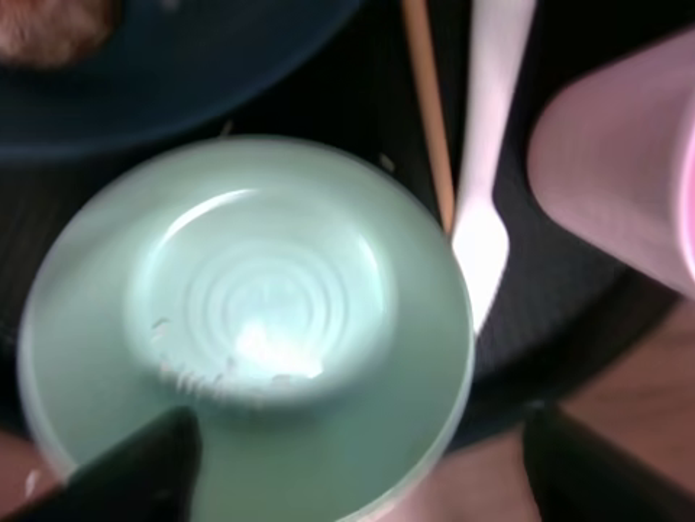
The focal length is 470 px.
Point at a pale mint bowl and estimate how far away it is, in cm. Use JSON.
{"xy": [251, 311], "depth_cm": 16.3}
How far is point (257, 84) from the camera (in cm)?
11.0
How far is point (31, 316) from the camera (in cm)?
11.3
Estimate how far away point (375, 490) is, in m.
0.146
